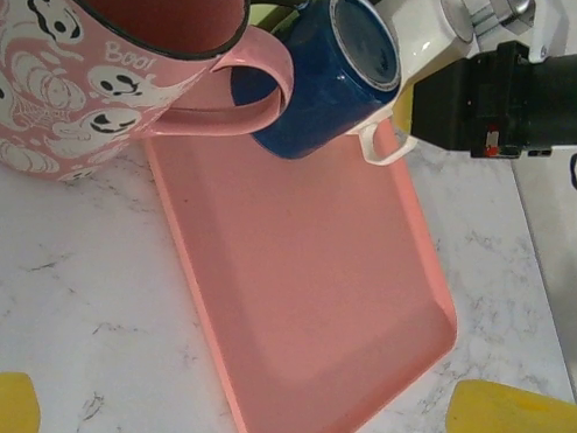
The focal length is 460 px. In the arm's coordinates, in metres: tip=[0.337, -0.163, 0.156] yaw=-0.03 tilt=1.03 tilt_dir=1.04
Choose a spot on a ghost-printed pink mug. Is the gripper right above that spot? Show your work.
Ghost-printed pink mug: pixel (43, 85)
Going straight down, the gripper lands at: (41, 406)
Offset right in the image ~ -0.037 m
Offset up in the image ~ 0.104 m
Image right, in the arm's axes = (cos(yaw), sin(yaw)) = (cos(-0.03), sin(-0.03)) = (1.000, -0.030)
Image up, in the arm's axes = (-sin(yaw), cos(yaw)) = (0.030, 1.000)
Move = offset right * image right + offset up * image up = -0.037 * (1.000, -0.030) + 0.104 * (0.030, 1.000) = (-0.034, 0.105) m
Target = tip + move = (0.337, -0.163) + (-0.034, 0.105) = (0.303, -0.058) m
Length of the move = sqrt((-0.034)**2 + 0.105**2) = 0.110 m
Lined up (within 0.02 m)? 0.110 >= 0.02, so no
